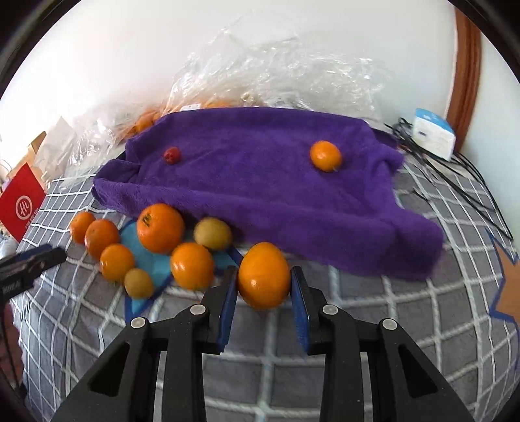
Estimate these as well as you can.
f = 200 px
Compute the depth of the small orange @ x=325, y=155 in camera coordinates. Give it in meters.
Somewhere near 0.190 meters.
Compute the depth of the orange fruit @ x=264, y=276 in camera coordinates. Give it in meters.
Somewhere near 0.099 meters.
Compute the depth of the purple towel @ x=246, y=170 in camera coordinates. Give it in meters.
Somewhere near 0.211 meters.
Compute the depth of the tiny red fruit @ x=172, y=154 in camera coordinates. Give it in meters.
Somewhere near 0.225 meters.
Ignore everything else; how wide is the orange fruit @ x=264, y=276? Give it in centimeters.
2.8 centimeters wide.
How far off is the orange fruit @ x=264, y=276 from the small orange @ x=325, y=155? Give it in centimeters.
Around 14.5 centimeters.
